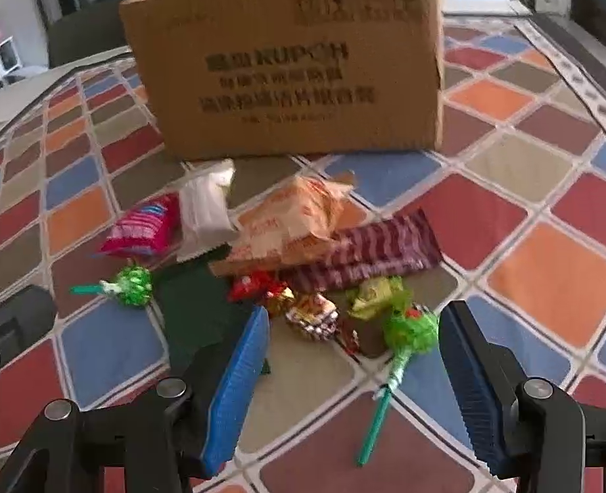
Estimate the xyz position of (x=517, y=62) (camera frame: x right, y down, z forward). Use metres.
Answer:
(0.244, -0.209, 0.383)

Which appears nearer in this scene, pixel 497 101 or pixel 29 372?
pixel 29 372

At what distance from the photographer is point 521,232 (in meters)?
0.22

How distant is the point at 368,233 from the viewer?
235 millimetres

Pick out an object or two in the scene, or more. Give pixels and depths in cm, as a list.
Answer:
- striped purple bar [371,251]: 22.4 cm
- orange bag [292,224]: 19.6 cm

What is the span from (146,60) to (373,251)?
220mm

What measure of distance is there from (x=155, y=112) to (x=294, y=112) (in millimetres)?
120

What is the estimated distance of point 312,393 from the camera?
183 mm

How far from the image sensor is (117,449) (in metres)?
0.07

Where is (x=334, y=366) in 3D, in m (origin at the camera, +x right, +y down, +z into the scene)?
(0.014, 0.058, 0.191)

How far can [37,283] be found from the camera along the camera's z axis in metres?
0.28

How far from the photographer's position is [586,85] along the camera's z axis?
0.33m

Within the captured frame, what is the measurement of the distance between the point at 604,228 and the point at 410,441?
0.18 metres

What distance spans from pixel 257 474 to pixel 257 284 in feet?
0.32

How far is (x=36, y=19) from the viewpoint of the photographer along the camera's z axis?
1.51 meters

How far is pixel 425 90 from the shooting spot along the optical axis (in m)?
0.25

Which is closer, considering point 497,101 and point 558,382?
point 558,382
